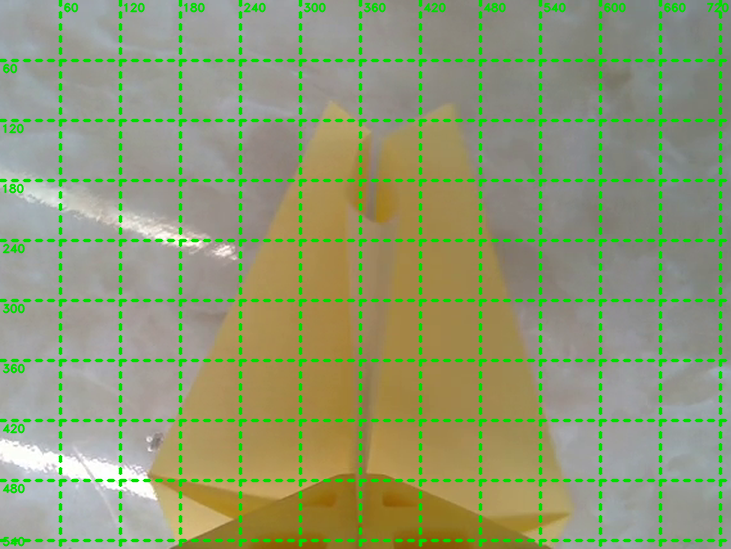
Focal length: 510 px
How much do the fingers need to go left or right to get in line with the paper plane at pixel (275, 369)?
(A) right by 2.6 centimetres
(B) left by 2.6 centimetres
B
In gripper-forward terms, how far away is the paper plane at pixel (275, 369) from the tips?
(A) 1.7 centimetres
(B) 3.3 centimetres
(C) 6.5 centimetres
C
